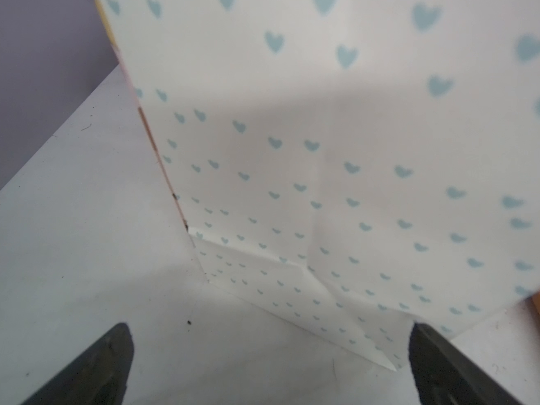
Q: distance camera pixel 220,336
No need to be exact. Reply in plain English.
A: Looking through the camera, pixel 220,336 is about 0.15 meters away.
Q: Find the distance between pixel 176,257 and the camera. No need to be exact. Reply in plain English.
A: Pixel 176,257 lies at roughly 0.18 meters from the camera.
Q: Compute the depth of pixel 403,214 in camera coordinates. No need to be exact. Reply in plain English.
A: Relative to the camera, pixel 403,214 sits at a depth of 0.07 meters.
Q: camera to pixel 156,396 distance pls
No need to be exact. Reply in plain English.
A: From where the picture was taken, pixel 156,396 is about 0.14 meters away.
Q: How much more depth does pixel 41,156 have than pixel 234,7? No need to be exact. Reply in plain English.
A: From the viewpoint, pixel 41,156 is farther than pixel 234,7 by approximately 0.19 meters.
